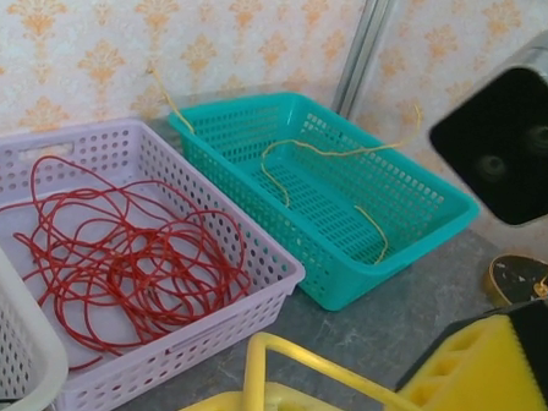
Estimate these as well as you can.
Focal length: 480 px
<question>Is the spot at pixel (538, 190) farther from the camera than the spot at pixel (91, 148), or is it the other way around?</question>
<answer>The spot at pixel (91, 148)</answer>
<question>Please tell me the depth of the spot at pixel (66, 11) as seen from the camera.</question>
<answer>51.5 cm</answer>
<question>What's the camera depth reading for the spot at pixel (462, 32)?</question>
<answer>77.3 cm</answer>
<question>Need depth of the spot at pixel (303, 174) from the camera.</question>
<answer>78.0 cm</answer>
<question>I'm checking: the spot at pixel (263, 107) further than 100 cm from the camera? (yes/no)</question>
<answer>No</answer>
<question>Under 200 cm from the camera, the spot at pixel (489, 229)? (yes/no)</question>
<answer>Yes</answer>
<question>What's the as-the-crow-flies distance from the spot at pixel (538, 190) to the spot at pixel (489, 229)?</question>
<answer>73.8 cm</answer>
